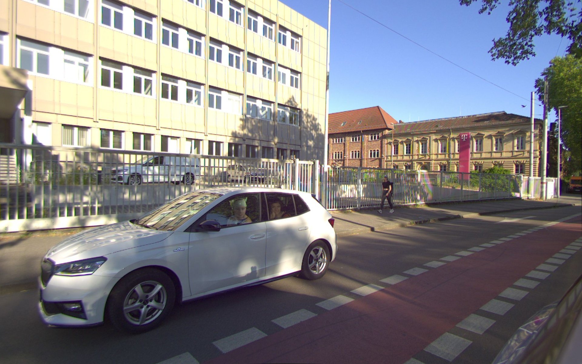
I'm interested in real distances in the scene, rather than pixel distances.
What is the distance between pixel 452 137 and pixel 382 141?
519 inches

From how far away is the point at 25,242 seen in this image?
6.16 m

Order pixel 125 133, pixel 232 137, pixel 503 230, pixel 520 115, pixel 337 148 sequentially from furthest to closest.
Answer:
pixel 337 148 → pixel 520 115 → pixel 232 137 → pixel 125 133 → pixel 503 230

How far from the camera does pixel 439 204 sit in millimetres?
17267

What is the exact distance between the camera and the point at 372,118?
6573cm

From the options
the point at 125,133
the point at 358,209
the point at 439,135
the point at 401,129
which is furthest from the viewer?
the point at 401,129

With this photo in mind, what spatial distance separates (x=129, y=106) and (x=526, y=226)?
87.0ft

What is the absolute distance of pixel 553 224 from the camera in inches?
433

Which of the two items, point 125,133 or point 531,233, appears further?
point 125,133

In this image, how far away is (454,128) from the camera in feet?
171

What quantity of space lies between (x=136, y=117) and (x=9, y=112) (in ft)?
25.6

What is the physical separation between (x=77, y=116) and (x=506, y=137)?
5569 centimetres

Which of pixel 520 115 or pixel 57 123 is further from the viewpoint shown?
pixel 520 115

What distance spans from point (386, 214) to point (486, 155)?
46432 millimetres

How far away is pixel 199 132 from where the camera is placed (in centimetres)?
2909

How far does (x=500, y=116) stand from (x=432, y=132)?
10.2 metres

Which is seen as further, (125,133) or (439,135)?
(439,135)

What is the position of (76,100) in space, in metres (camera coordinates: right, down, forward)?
(-15.43, -5.52, 22.09)

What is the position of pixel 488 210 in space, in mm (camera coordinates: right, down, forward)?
(10169, 1568, 15230)

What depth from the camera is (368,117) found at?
66.6 meters

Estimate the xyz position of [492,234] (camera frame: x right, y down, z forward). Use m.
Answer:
(5.89, 1.54, 8.63)

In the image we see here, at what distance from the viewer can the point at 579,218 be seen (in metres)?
12.6

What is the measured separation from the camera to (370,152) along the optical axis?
63.9m
